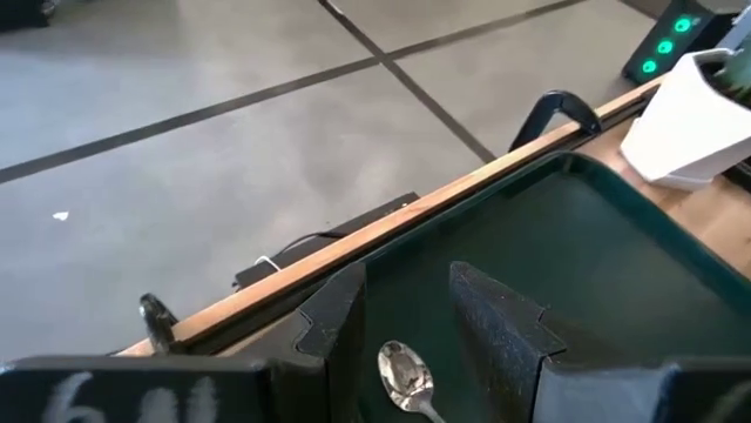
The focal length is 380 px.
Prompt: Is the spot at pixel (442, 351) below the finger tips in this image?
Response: yes

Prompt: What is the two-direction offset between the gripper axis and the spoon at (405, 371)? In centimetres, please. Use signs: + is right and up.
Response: (1.3, -18.6)

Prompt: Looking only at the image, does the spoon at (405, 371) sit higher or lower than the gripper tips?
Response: lower

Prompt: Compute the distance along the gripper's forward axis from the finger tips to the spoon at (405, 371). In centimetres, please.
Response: 16.8

